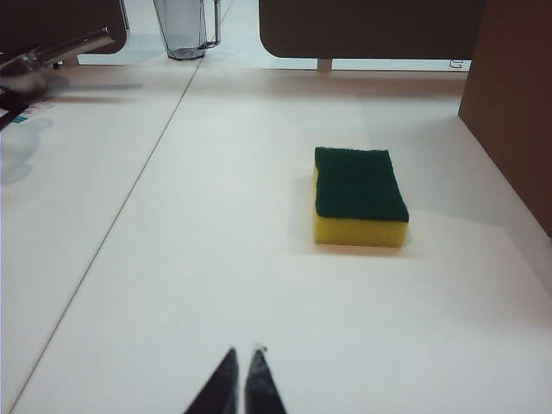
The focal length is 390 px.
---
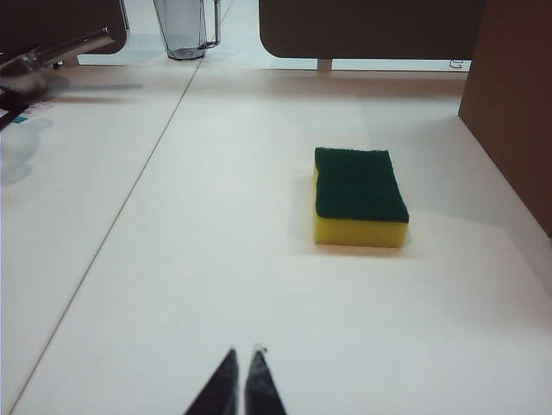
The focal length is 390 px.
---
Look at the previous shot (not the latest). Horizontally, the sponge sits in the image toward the right.
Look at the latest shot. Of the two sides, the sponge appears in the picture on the right.
